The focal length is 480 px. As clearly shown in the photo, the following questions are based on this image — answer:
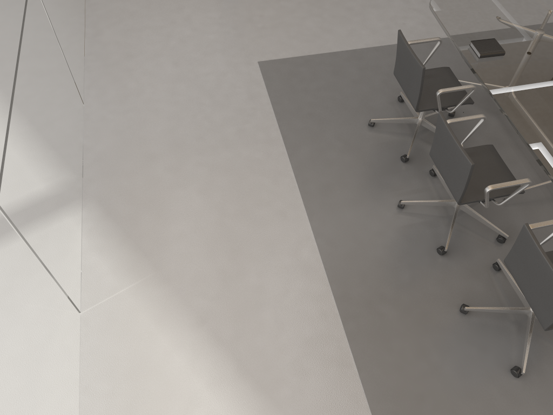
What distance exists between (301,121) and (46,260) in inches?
86.5

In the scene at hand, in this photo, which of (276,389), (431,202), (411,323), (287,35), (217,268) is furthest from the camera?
(287,35)

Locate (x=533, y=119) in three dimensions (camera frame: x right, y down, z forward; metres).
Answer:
(1.54, -0.53, 2.88)

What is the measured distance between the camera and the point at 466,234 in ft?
10.6

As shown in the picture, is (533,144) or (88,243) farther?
(88,243)

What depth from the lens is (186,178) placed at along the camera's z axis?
11.5 ft

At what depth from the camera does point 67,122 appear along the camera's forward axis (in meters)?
3.31

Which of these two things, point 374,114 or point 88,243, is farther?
point 374,114

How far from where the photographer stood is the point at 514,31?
3.41 metres

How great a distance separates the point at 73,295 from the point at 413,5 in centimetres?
422

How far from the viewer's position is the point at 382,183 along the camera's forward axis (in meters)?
3.49

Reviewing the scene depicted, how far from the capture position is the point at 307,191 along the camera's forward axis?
11.3 feet

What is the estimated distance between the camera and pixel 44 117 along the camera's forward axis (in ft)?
9.25

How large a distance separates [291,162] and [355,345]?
145 cm

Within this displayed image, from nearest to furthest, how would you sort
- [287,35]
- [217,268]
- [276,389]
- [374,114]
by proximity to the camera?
1. [276,389]
2. [217,268]
3. [374,114]
4. [287,35]

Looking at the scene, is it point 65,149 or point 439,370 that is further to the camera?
point 65,149

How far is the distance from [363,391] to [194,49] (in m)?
3.28

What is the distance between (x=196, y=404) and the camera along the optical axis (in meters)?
2.57

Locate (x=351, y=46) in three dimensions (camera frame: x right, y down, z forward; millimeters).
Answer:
(704, -1506, 4474)

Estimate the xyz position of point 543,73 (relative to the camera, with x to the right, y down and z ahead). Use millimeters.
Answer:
(1749, -879, 3136)

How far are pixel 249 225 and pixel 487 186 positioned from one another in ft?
4.93

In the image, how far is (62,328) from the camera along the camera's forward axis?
2506mm

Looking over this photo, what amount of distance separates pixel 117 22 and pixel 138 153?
176 cm
